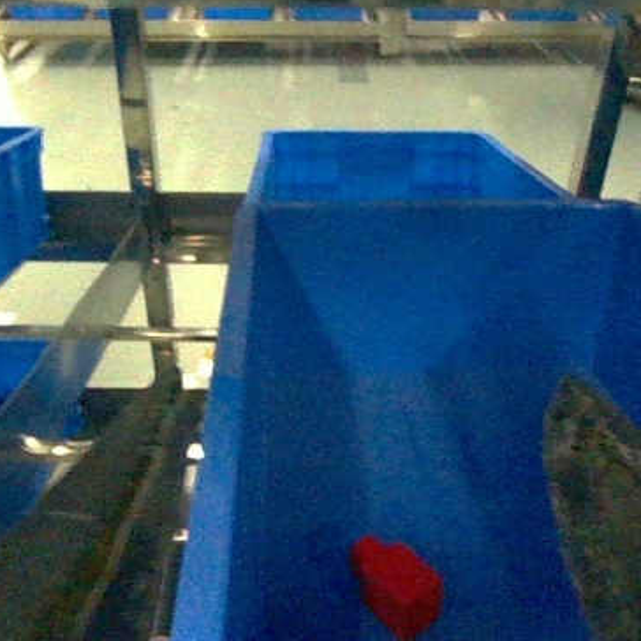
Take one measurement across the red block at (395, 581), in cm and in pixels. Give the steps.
True span ~ 4.3 cm
Endpoints: (369, 608), (420, 557)
Span in pixels = sqrt((420 - 369)**2 + (608 - 557)**2) = 72 px
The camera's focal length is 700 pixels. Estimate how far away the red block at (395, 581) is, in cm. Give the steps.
Distance from the camera = focal length * true span / span in pixels = 700 * 4.3 / 72 = 41.8 cm
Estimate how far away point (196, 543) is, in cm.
25.7
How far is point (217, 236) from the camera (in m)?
1.087
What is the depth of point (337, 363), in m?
0.659
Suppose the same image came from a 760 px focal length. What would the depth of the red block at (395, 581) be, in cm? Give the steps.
Distance from the camera = focal length * true span / span in pixels = 760 * 4.3 / 72 = 45.4 cm
